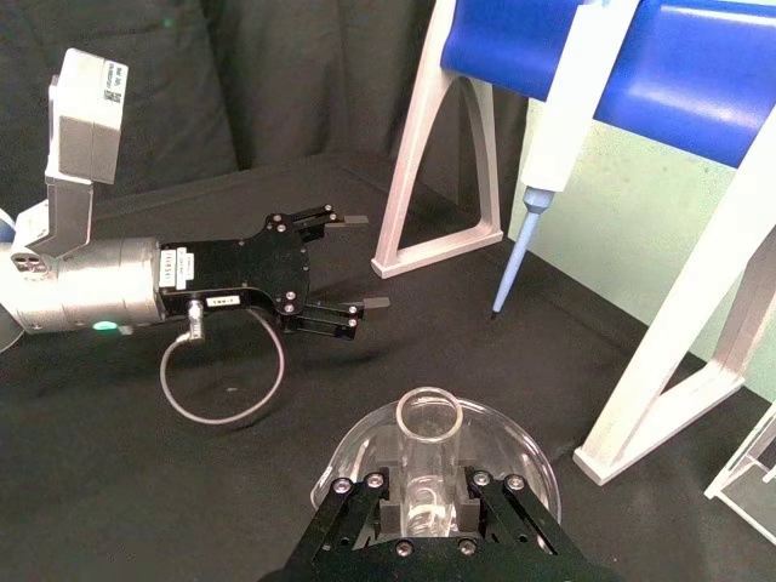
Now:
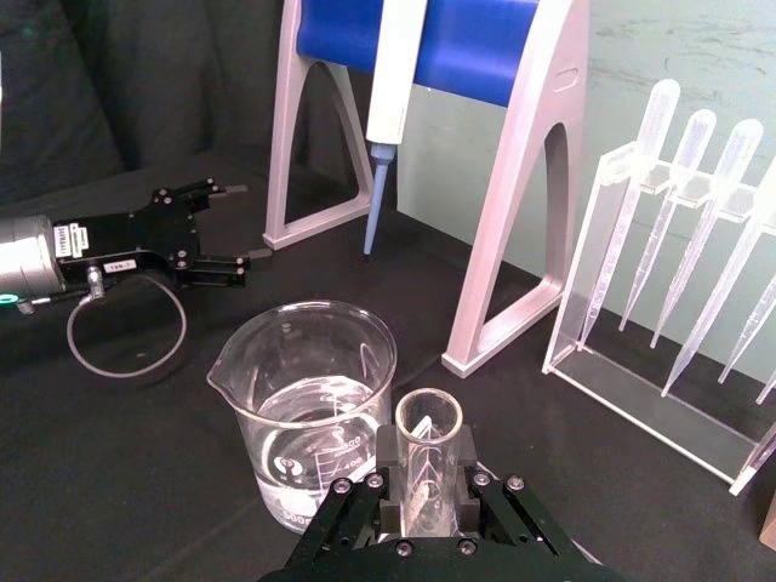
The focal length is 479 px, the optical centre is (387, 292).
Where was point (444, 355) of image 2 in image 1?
[578, 451]
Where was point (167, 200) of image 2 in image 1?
[281, 228]
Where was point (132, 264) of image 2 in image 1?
[236, 300]
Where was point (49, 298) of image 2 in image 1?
[147, 324]
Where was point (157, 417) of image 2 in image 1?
[241, 472]
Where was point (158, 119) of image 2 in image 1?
[276, 118]
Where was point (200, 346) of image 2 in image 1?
[295, 387]
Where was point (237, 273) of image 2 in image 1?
[348, 324]
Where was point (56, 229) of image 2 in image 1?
[163, 254]
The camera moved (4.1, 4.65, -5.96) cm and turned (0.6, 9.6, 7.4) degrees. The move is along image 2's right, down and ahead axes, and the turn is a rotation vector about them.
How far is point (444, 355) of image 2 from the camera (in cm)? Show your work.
Same point in image 1: (578, 451)
Lens distortion: small
Corrected for the turn = (578, 451) rotated by (-0.6, -9.6, -7.4) degrees = (509, 428)
Parallax in y = 428 − 355 = 73 px
Pixels from centre = 428 − 292 = 136 px
Depth = (focal length × move down − pixels from centre × move ahead) / parallax = (479 × 4.65 − 136 × (-5.96)) / 73 = (2227.35 − (-810.56)) / 73 = 3037.91 / 73 = 41.6 cm
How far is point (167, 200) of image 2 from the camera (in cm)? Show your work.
Same point in image 1: (281, 228)
Lens distortion: small
Corrected for the turn = (281, 228) rotated by (-0.6, -9.6, -7.4) degrees = (185, 250)
Parallax in y = 250 − 200 = 50 px
Pixels from centre = 250 − 292 = -42 px
Depth = (focal length × move down − pixels from centre × move ahead) / parallax = (479 × 4.65 − (-42) × (-5.96)) / 50 = (2227.35 − 250.32) / 50 = 1977.03 / 50 = 39.5 cm
